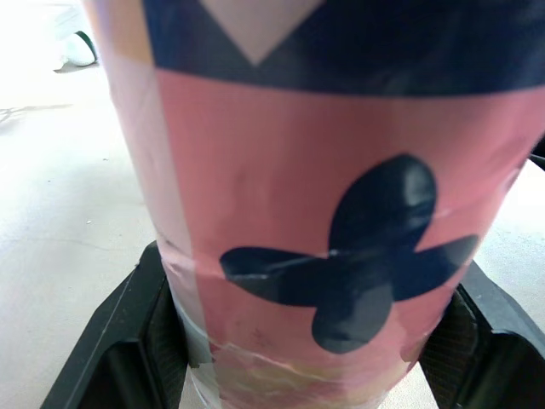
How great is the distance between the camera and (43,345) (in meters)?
0.103

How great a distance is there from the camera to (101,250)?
13.5 cm

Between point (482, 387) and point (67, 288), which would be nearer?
point (482, 387)

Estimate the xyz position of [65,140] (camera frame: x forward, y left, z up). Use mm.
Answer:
(205, 128, 40)

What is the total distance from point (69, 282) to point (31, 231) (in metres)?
0.041

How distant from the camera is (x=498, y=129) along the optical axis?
0.045 m

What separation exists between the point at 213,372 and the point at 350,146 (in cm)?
5.0

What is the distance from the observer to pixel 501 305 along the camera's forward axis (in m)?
0.061

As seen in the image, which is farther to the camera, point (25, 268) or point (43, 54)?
point (43, 54)

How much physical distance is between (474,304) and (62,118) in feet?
0.843

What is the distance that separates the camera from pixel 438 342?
0.067m

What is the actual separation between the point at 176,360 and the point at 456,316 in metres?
0.055

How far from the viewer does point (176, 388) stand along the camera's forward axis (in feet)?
0.221

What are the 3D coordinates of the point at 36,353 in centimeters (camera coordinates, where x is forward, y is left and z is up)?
(10.1, 7.2, -4.5)

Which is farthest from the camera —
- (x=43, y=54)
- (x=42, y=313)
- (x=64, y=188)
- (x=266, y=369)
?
(x=43, y=54)

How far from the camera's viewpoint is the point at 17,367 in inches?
3.83

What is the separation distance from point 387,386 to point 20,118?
0.887ft

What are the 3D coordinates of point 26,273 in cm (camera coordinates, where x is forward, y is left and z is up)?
(12.5, 9.4, -2.6)

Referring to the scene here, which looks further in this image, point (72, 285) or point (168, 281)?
point (72, 285)

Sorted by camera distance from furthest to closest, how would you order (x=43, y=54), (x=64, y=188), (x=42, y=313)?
1. (x=43, y=54)
2. (x=64, y=188)
3. (x=42, y=313)

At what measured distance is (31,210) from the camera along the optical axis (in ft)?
0.509

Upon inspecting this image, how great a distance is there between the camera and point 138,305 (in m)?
0.061

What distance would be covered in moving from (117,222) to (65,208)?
3.0 centimetres
